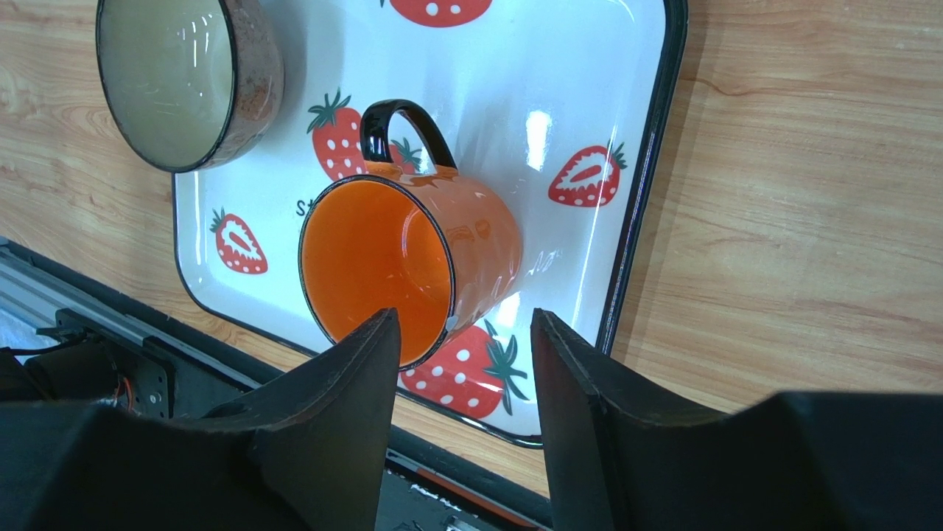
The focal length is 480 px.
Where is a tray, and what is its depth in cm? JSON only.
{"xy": [541, 89], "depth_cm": 24.5}
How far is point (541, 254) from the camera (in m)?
0.264
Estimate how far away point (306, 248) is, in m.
0.227
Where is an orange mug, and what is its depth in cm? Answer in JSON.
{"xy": [410, 237], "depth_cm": 28.7}
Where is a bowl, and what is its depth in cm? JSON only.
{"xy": [191, 67], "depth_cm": 32.8}
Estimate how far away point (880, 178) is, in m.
0.194
